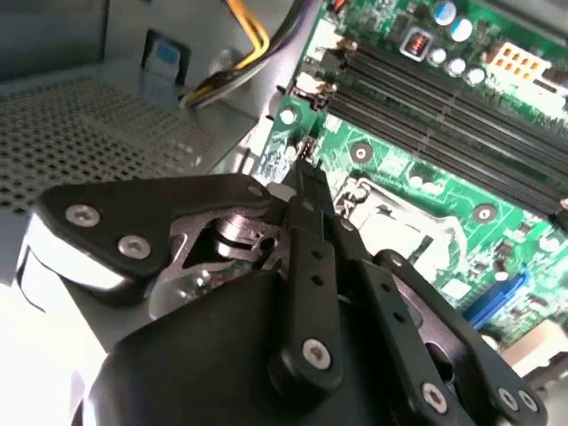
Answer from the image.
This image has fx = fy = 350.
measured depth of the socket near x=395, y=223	197 millimeters
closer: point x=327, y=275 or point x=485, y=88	point x=327, y=275
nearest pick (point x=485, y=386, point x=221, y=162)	point x=485, y=386
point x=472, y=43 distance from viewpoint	152 millimeters
